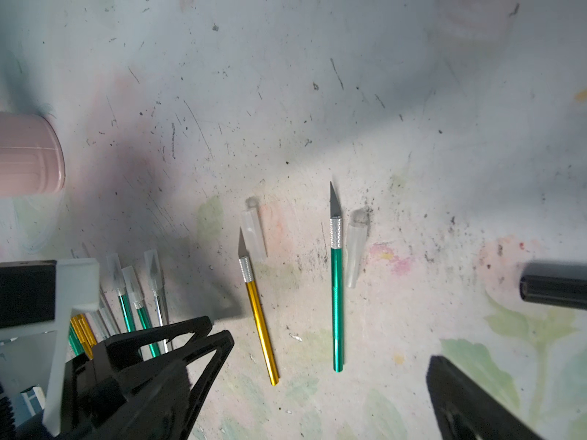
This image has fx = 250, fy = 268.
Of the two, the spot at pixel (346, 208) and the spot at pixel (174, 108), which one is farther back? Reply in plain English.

When the spot at pixel (346, 208) and the spot at pixel (174, 108) are compared by camera distance, the farther is the spot at pixel (174, 108).

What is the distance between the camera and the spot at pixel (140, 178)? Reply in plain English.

The z-distance from the camera to the spot at pixel (140, 178) is 262 millimetres.

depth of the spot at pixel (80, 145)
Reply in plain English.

From the look of it, the spot at pixel (80, 145) is 297 millimetres from the camera.

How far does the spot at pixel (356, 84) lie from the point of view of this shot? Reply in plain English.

The picture puts the spot at pixel (356, 84) at a depth of 152 millimetres.

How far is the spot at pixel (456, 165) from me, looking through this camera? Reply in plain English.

Looking through the camera, the spot at pixel (456, 165) is about 136 millimetres away.

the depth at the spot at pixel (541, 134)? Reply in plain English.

The camera is separated from the spot at pixel (541, 134) by 117 millimetres.

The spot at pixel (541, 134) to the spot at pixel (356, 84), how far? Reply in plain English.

The spot at pixel (541, 134) and the spot at pixel (356, 84) sit about 97 millimetres from each other.

